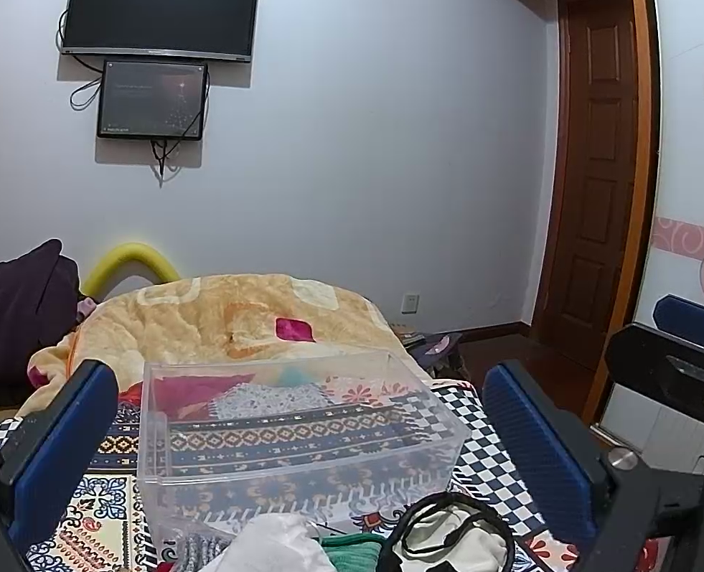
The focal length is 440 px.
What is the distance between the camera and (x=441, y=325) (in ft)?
7.639

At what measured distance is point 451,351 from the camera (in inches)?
70.88

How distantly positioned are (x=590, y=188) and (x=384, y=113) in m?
1.200

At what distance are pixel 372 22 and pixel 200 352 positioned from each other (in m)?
1.589

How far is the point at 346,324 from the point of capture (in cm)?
103.9

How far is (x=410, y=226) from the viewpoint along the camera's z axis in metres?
2.058

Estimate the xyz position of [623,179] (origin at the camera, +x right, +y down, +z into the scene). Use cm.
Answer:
(138.4, -48.7, 186.8)

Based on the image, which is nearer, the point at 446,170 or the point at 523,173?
the point at 446,170

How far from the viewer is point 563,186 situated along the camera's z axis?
226.6 centimetres

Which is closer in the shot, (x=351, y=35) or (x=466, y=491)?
(x=466, y=491)

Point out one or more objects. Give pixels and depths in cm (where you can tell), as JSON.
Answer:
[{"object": "patterned cloth", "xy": [108, 527], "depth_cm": 27.1}, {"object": "clear plastic bin", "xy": [295, 430]}]

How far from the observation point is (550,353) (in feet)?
7.690

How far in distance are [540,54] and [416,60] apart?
92.2cm

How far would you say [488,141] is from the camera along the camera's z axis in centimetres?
212.8

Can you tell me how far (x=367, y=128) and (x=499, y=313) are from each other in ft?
4.453

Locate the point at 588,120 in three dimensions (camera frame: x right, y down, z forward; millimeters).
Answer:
(1315, -848, 2039)

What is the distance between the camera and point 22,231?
1335 millimetres

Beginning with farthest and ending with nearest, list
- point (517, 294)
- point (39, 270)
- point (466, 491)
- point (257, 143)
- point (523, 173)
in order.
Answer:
point (517, 294) → point (523, 173) → point (257, 143) → point (39, 270) → point (466, 491)
